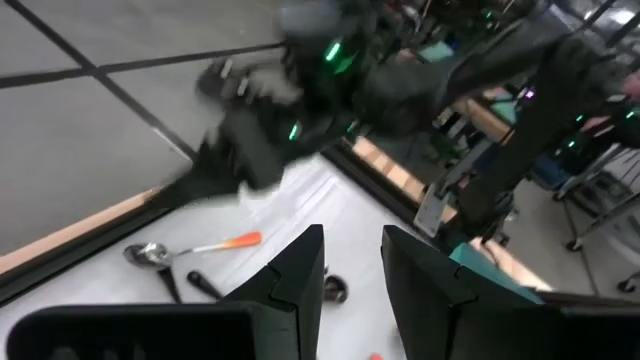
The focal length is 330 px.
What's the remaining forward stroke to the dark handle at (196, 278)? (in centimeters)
20.7 cm.
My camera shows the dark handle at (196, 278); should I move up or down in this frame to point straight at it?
Down.
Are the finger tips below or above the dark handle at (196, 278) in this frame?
Above.
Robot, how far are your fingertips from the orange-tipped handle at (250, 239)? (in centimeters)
34.8 cm.
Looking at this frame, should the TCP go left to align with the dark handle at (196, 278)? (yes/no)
Yes.
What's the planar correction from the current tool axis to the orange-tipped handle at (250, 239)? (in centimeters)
Left 10.9 cm / down 16.4 cm.
